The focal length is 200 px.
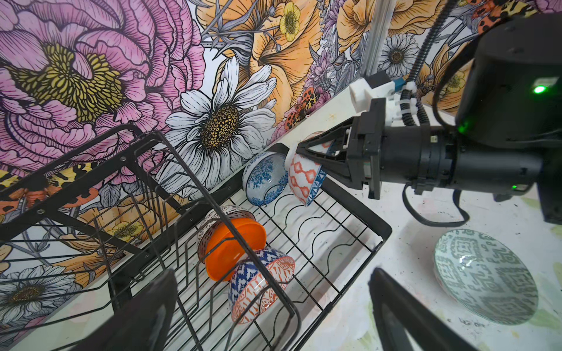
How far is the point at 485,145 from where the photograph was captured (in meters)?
0.153

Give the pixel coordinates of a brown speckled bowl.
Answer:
(232, 213)

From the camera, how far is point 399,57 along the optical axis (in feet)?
2.043

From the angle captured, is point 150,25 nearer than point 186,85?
Yes

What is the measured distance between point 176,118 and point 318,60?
15.35 inches

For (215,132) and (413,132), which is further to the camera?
(215,132)

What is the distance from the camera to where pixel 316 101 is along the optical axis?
630 mm

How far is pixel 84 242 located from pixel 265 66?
1.600 feet

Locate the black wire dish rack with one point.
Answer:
[358, 210]

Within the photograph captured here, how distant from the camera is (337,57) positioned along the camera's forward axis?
583 mm

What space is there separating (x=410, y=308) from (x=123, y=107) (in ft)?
1.271

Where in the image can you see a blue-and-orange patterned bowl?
(259,282)

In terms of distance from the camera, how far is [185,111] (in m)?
0.367

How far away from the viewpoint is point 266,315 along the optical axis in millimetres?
325

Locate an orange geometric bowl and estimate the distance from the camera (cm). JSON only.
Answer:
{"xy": [304, 178], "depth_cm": 26.1}

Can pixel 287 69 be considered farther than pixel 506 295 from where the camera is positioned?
Yes

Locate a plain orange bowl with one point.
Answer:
[234,249]

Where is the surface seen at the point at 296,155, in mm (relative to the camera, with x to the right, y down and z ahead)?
(31, -18, 273)

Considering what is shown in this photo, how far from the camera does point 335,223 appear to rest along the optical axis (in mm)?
390

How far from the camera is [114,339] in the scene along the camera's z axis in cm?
5.9

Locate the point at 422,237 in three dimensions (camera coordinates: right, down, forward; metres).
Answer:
(0.283, 0.122, 0.373)

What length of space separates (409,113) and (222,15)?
0.314 meters
